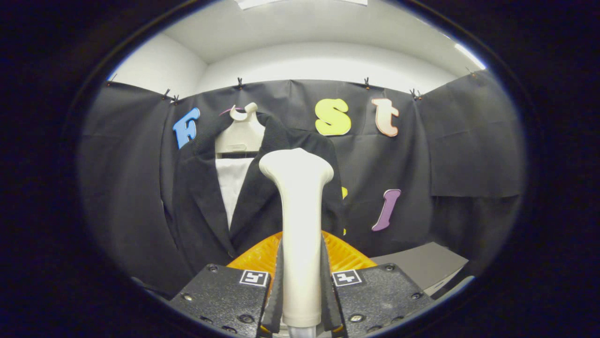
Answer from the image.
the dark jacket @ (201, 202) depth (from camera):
0.25 meters
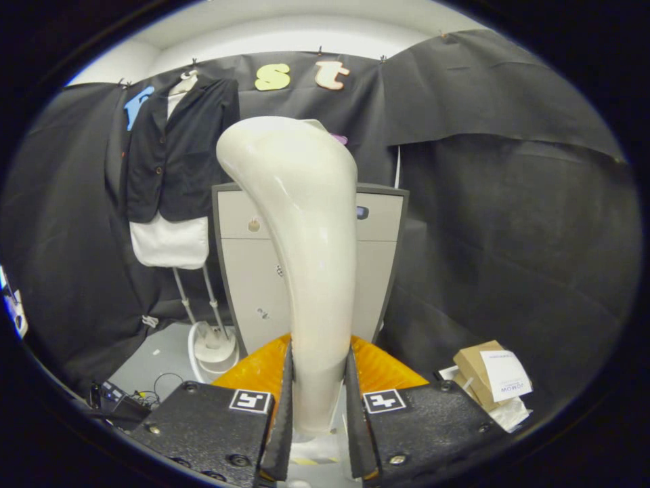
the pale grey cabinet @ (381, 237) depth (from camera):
0.62 meters
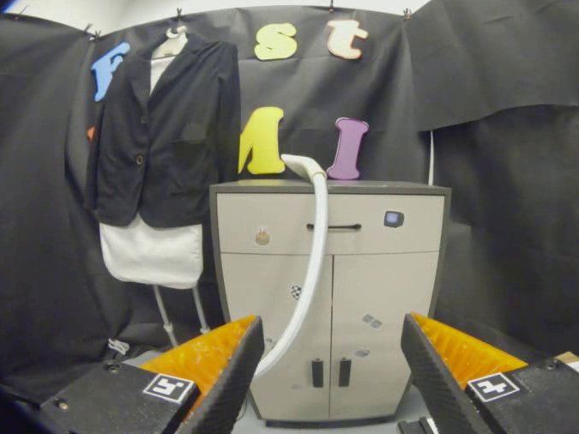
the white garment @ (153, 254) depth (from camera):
0.66 meters
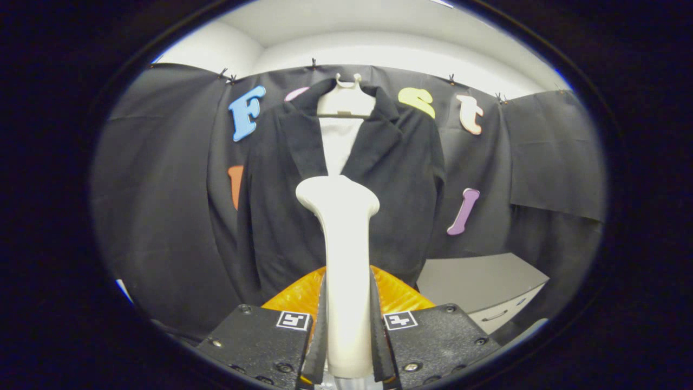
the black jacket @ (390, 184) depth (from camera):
0.31 meters
